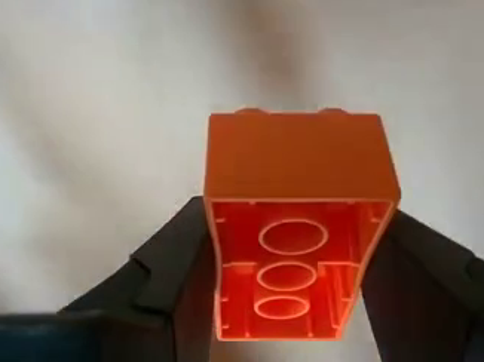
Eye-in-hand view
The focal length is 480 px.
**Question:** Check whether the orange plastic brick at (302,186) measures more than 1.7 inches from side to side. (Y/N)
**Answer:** N

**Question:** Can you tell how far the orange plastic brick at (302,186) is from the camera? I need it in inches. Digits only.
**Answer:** 3.0

